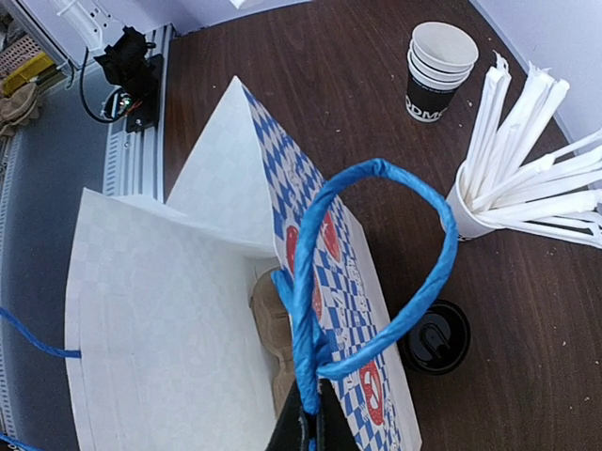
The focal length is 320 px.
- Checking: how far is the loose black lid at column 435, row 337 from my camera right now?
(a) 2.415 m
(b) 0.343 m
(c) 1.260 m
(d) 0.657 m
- b
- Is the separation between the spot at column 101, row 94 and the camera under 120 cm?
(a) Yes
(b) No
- a
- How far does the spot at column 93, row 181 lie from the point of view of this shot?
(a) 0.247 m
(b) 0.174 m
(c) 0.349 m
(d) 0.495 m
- d
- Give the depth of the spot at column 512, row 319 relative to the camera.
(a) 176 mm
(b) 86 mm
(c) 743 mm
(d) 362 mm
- d
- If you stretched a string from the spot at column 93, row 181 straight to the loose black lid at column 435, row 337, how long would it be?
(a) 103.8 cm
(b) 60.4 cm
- b
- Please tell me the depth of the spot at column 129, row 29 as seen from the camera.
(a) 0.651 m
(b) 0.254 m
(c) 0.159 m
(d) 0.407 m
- d
